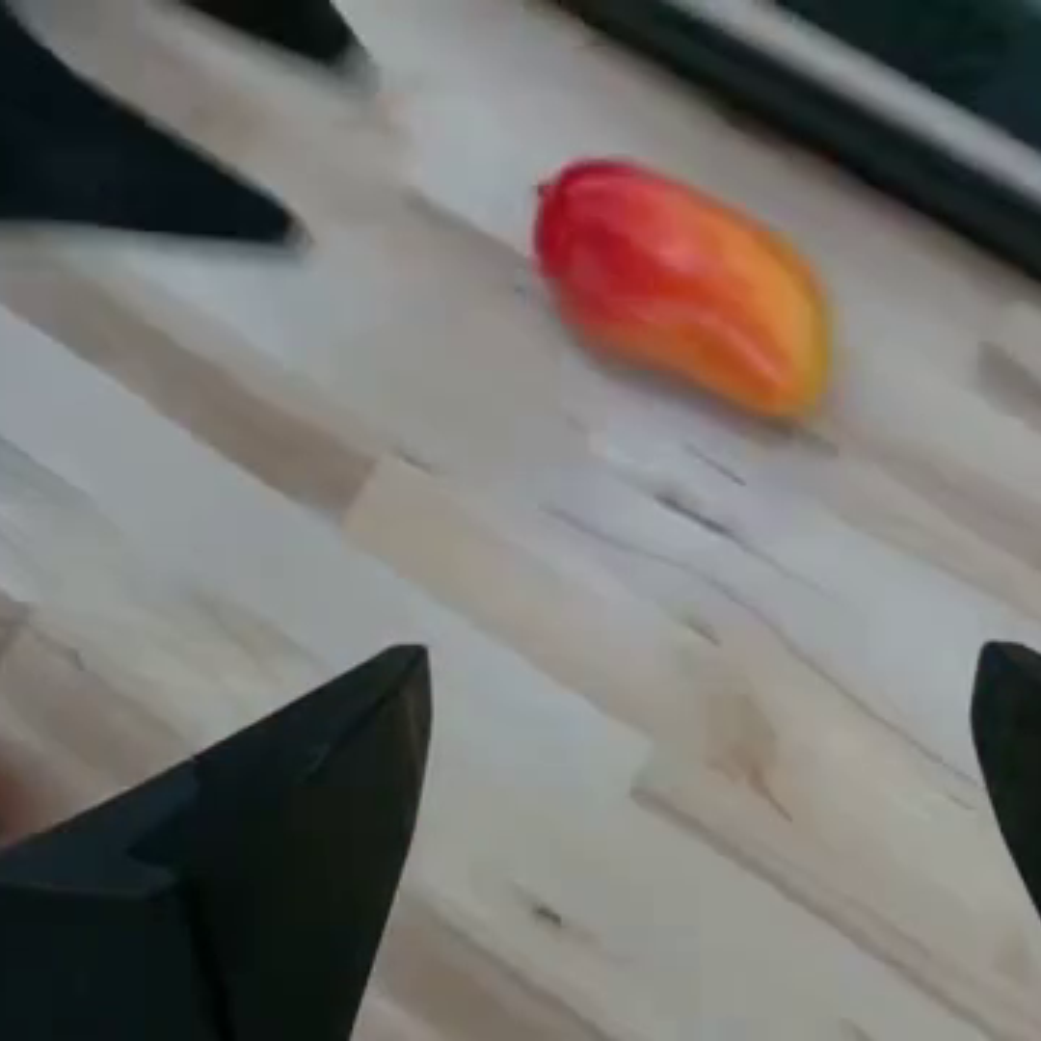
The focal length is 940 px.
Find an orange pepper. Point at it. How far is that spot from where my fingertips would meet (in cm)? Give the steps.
Where the fingertips would meet: pixel (708, 687), depth ≈ 10.9 cm
Orange pepper: pixel (686, 290), depth ≈ 32.4 cm
Ahead = object depth − fingertip depth = 32.4 − 10.9 = 21.5 cm
Right of the fingertips ≈ 1.3 cm
Down from the fingertips ≈ -10.0 cm
Straight-line distance = √(ahead² + right² + down²) = √(21.5² + 1.3² + (-10.0)²) = 23.7 cm
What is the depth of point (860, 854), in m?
0.342
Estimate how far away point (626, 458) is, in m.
0.366
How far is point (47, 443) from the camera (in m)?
0.381
